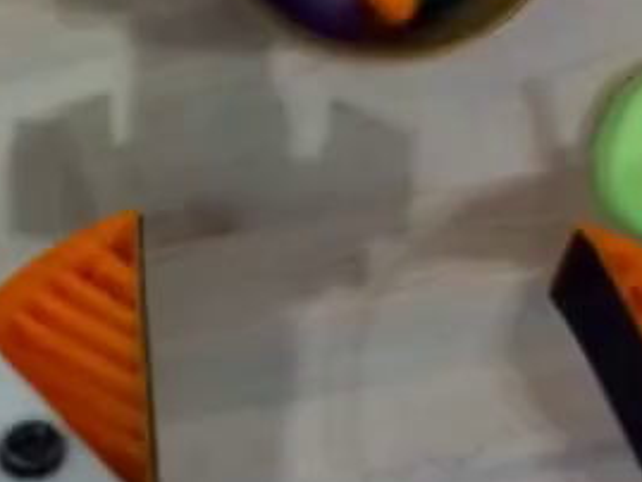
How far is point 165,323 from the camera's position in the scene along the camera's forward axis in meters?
0.413

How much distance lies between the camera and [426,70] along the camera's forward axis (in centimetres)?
43.8

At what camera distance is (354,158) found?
43.2cm

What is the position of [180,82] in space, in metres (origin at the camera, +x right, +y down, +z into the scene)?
(-0.066, -0.075, 0.407)

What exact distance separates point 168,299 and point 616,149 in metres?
0.223

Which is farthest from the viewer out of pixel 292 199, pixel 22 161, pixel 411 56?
pixel 292 199

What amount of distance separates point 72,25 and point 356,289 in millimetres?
186

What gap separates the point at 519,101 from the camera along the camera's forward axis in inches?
17.79

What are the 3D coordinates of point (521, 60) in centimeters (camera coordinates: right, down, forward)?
(9.3, -8.6, 45.1)

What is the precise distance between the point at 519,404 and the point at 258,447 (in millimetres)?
133

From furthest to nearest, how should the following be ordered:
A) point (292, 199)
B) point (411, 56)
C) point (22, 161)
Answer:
1. point (292, 199)
2. point (22, 161)
3. point (411, 56)

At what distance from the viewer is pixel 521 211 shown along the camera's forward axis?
1.497 feet

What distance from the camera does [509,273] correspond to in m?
0.457

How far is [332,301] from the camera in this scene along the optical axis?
1.425 feet

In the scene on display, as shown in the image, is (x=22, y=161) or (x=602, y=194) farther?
(x=602, y=194)

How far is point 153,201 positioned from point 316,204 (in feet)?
0.258

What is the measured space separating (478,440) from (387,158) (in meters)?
0.149

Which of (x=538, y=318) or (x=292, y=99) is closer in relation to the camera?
(x=292, y=99)

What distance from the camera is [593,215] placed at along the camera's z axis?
46.6cm

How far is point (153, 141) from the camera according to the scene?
1.330 feet

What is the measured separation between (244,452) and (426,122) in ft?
0.600

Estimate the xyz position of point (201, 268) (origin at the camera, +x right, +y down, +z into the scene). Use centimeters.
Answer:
(-5.7, 1.3, 41.6)

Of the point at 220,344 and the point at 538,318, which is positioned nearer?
the point at 220,344
